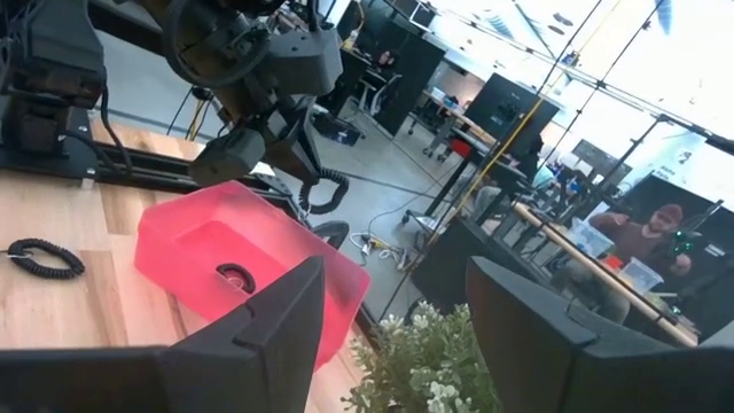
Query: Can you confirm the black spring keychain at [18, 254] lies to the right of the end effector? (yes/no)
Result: no
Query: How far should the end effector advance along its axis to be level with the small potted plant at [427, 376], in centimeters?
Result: 10.5 cm
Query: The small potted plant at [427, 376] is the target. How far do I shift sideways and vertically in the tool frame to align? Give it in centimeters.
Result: right by 3.4 cm and down by 14.4 cm
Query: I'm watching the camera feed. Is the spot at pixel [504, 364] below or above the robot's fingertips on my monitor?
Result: below
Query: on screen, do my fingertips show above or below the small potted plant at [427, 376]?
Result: above
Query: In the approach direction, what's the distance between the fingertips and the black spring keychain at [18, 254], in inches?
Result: 8.2 in
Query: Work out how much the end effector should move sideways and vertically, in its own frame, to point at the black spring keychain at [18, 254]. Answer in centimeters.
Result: left by 33.0 cm and down by 10.3 cm
